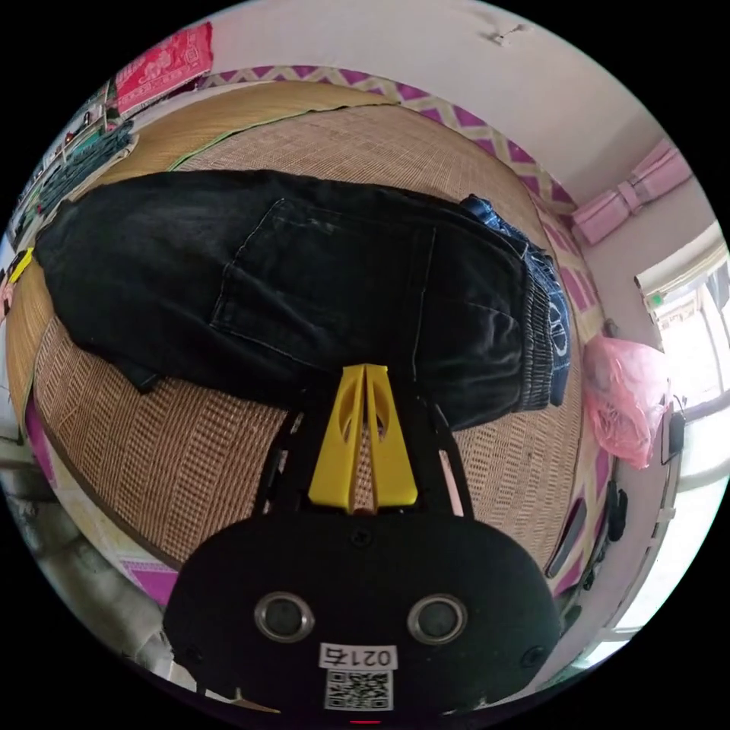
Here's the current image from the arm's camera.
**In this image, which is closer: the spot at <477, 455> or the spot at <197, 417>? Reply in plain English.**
The spot at <197, 417> is the nearer one.

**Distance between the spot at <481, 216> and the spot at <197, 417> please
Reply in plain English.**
My estimate is 23.0 in.

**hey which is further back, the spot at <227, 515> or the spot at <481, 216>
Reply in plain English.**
The spot at <481, 216> lies farther out.

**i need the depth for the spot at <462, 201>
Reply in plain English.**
Depth: 14.2 in.

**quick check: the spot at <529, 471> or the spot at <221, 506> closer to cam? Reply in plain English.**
The closer one is the spot at <221, 506>.

